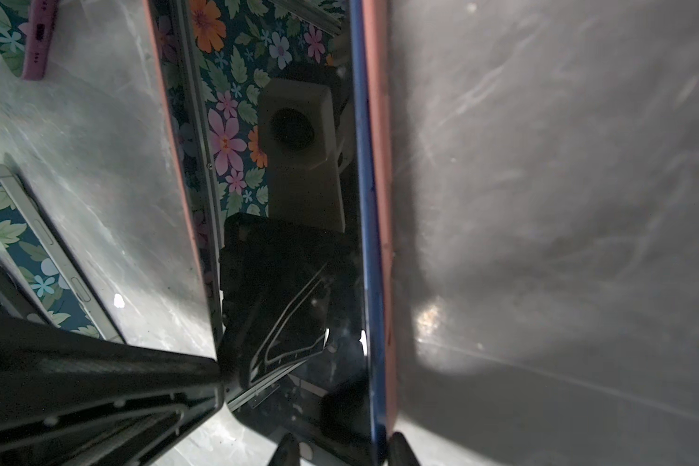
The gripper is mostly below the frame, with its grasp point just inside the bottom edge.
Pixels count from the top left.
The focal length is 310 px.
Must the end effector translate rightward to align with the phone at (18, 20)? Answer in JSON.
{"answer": false}
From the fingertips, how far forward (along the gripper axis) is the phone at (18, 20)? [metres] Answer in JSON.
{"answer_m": 0.108}
